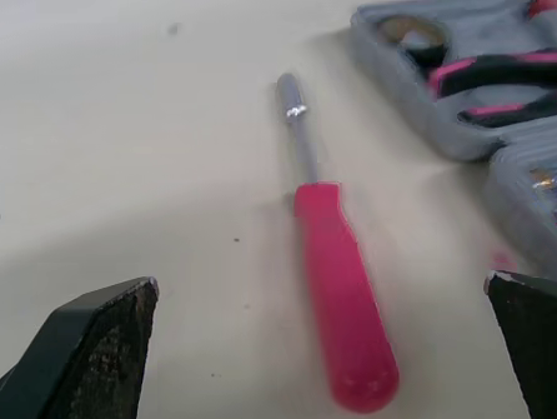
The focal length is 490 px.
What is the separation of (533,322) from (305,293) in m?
0.08

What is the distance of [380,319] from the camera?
0.458ft

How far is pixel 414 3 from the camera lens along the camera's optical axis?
0.884 feet

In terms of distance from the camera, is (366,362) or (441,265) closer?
(366,362)

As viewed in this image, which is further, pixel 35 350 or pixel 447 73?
pixel 447 73

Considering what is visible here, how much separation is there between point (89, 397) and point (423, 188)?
0.16 m

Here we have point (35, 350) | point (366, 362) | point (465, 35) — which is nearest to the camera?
point (35, 350)

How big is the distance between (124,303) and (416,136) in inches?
6.47

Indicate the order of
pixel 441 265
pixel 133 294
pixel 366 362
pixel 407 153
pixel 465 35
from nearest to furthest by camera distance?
pixel 133 294 → pixel 366 362 → pixel 441 265 → pixel 407 153 → pixel 465 35

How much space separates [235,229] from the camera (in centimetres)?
17.1

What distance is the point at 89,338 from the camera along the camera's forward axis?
68 millimetres

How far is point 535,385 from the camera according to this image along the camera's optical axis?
0.269ft

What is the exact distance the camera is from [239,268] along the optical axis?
16.0cm

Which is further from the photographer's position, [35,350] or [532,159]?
[532,159]

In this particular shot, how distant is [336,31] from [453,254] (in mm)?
154

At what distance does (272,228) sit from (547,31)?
21.3cm

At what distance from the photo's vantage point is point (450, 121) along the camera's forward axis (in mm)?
206

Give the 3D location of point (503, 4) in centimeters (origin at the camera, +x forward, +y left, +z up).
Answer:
(28.9, -13.2, 11.9)

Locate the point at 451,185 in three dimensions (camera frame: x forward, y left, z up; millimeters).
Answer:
(196, -69, 9)

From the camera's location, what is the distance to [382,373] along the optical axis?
0.13 meters

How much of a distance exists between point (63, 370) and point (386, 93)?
20.6 centimetres

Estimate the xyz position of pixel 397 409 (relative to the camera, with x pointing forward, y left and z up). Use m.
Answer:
(0.131, -0.033, -0.055)

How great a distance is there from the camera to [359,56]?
257 millimetres
